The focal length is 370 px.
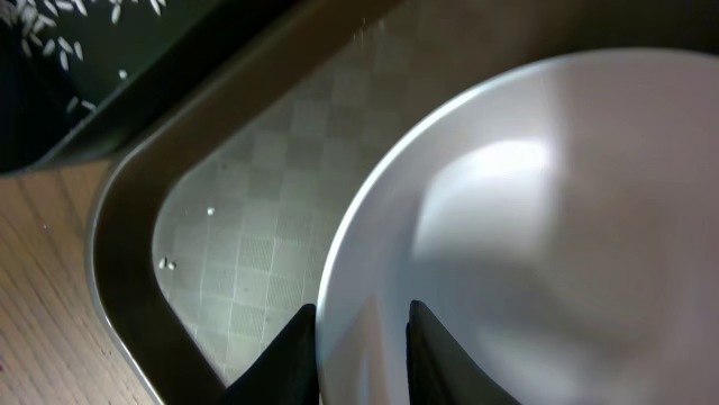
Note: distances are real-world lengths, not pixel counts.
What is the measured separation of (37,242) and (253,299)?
92mm

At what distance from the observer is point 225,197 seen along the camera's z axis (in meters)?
0.13

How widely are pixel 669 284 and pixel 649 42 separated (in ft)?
0.24

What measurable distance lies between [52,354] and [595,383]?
197 mm

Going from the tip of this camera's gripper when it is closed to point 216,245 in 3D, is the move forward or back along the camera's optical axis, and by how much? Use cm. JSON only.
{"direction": "forward", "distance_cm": 3.7}

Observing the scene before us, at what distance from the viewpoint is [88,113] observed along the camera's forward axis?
0.13m

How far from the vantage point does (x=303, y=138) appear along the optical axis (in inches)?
4.94

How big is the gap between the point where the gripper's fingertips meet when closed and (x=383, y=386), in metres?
0.02

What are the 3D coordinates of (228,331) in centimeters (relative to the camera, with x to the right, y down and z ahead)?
(-4.7, 4.8, 13.3)

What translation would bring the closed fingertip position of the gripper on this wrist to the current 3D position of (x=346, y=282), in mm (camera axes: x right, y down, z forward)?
(-2, -16, -10)

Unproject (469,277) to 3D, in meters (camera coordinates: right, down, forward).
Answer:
(0.034, 0.023, 0.110)

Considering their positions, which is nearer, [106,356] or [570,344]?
[570,344]

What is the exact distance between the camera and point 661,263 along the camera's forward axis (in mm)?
99

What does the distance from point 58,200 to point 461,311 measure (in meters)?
0.15

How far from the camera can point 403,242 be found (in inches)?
4.12

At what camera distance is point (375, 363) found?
0.10 meters

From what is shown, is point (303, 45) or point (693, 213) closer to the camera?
point (693, 213)

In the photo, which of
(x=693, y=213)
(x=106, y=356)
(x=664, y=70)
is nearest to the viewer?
(x=664, y=70)

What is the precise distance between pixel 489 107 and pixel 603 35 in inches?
2.55

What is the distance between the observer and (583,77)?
73mm

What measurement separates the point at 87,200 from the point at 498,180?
0.485 feet

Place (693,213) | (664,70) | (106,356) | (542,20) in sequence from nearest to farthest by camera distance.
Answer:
(664,70) < (693,213) < (542,20) < (106,356)

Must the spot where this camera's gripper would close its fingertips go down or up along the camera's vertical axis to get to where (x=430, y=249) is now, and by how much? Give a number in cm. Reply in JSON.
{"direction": "up", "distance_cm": 2.1}

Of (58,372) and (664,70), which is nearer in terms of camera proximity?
(664,70)

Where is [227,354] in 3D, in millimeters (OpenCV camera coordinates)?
(-47, 57, 134)

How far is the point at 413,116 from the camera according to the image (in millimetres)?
121

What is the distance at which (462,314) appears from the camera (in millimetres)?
111
